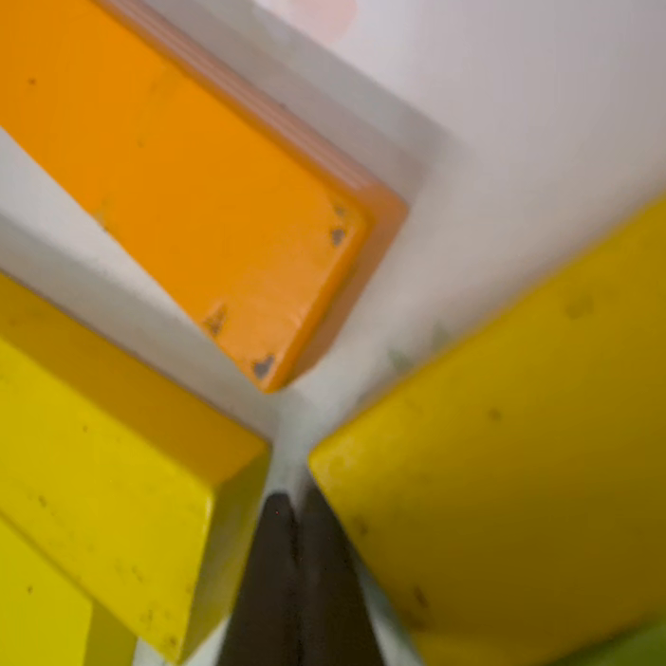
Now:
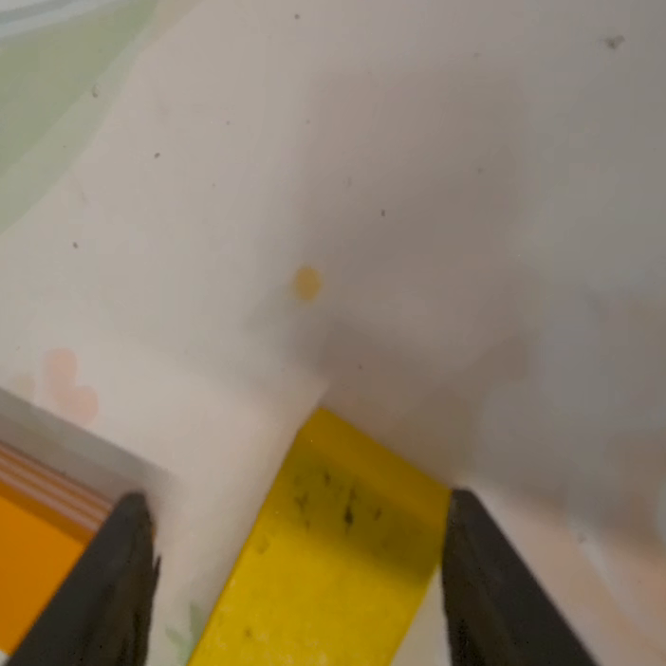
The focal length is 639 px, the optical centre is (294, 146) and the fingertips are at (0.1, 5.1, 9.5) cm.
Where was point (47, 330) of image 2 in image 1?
out of view
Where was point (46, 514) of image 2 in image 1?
[262, 129]
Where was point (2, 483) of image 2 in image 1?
[204, 78]
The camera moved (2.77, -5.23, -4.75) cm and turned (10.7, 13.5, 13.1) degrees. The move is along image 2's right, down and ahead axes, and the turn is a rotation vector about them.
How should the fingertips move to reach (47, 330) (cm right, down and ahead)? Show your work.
Same point in image 1: out of view, so can't triangulate
Depth by eye ≈ 14.4 cm
Right of the camera ≈ -5.6 cm
Down from the camera ≈ 3.9 cm
From the fingertips = (right, down, depth) - fingertips = (-5.6, 3.9, 14.4) - (0.1, 5.1, 9.5) = (-5.7, -1.2, 4.9) cm
Between the fingers? no
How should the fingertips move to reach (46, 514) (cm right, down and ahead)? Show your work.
Same point in image 1: (262, 129)
Lens distortion: small, but non-square pixels can throw off triangulation
Depth by eye ≈ 12.8 cm
Right of the camera ≈ -5.0 cm
Down from the camera ≈ 6.9 cm
From the fingertips = (right, down, depth) - fingertips = (-5.0, 6.9, 12.8) - (0.1, 5.1, 9.5) = (-5.1, 1.8, 3.3) cm
Between the fingers? no
